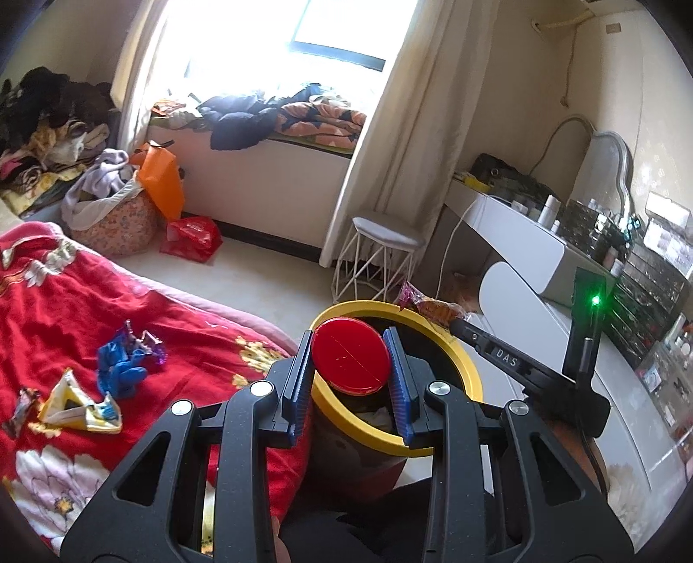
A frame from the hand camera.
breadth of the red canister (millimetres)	29
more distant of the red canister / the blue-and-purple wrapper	blue-and-purple wrapper
